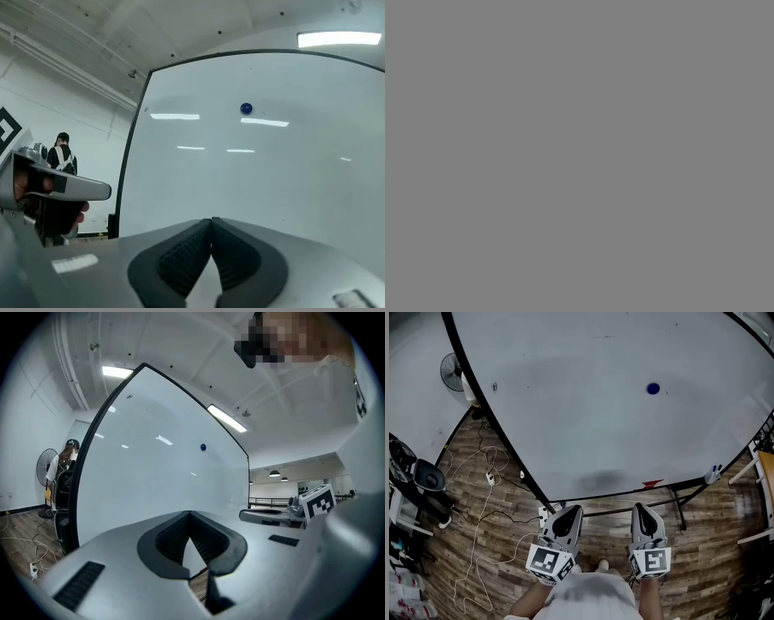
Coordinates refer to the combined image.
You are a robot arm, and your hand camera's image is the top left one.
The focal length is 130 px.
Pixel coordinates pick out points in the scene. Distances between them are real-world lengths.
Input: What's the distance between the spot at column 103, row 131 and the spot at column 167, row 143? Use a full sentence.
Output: The segment joining the spot at column 103, row 131 and the spot at column 167, row 143 has a length of 2.64 m.
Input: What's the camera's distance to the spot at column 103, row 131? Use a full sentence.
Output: Along the camera's viewing axis, the spot at column 103, row 131 is 2.34 m out.
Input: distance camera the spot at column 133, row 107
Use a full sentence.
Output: The distance from the camera to the spot at column 133, row 107 comes out to 2.43 m.
